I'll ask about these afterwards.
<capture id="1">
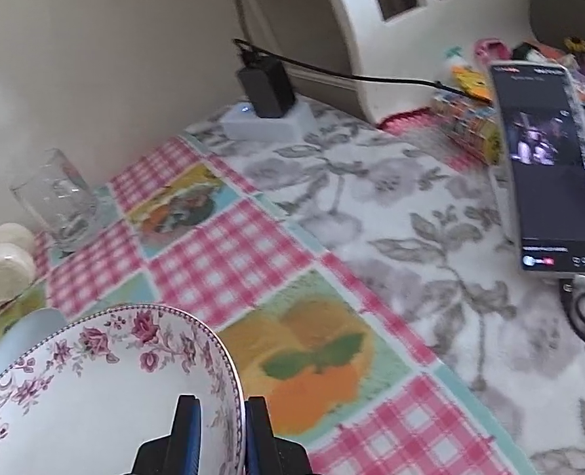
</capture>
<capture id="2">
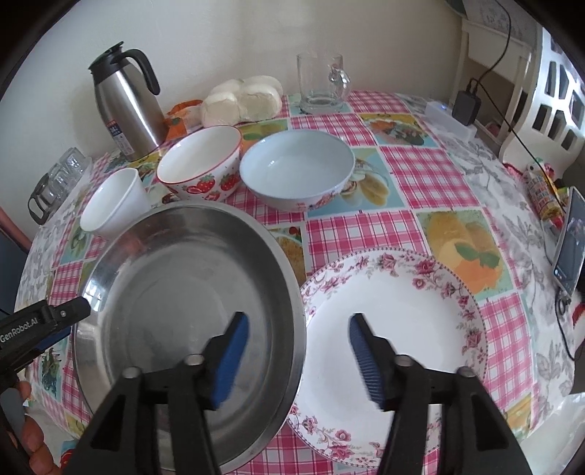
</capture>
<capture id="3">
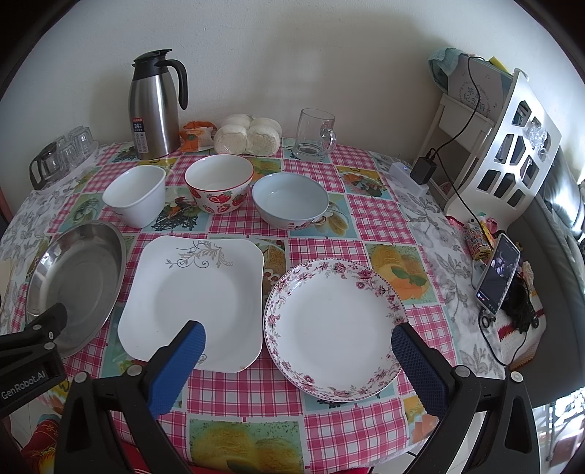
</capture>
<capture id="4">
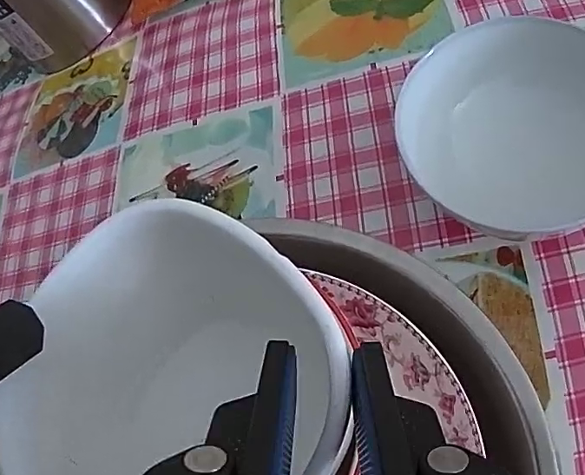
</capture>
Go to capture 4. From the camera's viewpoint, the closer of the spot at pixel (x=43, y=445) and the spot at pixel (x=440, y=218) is the spot at pixel (x=43, y=445).
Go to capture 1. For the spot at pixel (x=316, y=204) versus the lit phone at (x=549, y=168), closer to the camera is the lit phone at (x=549, y=168).
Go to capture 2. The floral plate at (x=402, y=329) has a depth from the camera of 17.0 cm.
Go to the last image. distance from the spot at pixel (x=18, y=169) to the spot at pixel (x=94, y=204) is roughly 11.3 cm
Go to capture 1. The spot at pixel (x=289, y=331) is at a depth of 27.8 cm.
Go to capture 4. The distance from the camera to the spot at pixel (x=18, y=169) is 40.6 cm.
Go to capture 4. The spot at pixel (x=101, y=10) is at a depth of 43.1 cm.
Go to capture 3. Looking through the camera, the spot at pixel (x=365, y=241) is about 36.5 cm away.
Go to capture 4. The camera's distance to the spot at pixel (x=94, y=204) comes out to 35.3 cm.
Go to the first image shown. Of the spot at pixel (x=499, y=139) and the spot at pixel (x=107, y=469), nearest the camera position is the spot at pixel (x=107, y=469).
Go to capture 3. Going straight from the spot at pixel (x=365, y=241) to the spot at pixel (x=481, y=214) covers 45.0 cm.
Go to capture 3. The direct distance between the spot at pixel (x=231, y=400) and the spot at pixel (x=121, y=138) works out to 79.0 cm.
